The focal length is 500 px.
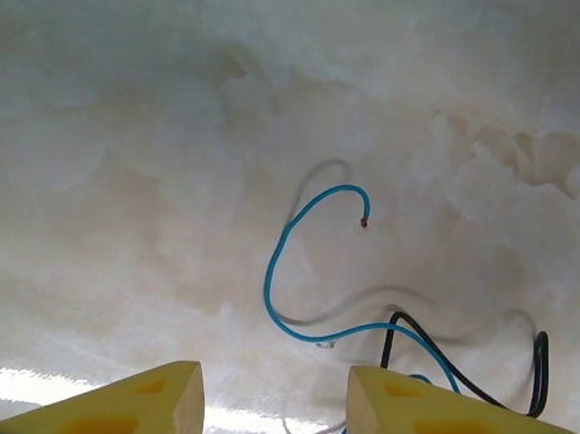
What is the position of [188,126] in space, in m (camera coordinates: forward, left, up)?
(0.164, 0.034, 0.030)

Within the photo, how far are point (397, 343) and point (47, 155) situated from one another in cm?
14.9

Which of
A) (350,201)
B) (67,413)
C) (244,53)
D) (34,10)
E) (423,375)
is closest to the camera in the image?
(67,413)

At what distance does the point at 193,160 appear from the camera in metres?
0.166

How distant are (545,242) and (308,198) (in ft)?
0.389

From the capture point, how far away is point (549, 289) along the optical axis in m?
0.232

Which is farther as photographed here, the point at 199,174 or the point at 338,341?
the point at 338,341

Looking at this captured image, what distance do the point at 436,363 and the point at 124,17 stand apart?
7.09 inches

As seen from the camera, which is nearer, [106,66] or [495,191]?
[106,66]

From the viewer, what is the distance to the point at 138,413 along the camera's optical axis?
0.235 feet

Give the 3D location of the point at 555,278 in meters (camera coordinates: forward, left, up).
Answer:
(0.233, -0.122, -0.028)

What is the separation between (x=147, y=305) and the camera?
0.547ft

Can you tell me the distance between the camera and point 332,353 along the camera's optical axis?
19.5 cm

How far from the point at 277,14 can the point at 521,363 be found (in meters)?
0.187

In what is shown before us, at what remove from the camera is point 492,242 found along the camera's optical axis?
21.7cm

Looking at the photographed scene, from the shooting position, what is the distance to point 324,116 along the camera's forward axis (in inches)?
7.14

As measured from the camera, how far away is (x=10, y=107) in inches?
5.70
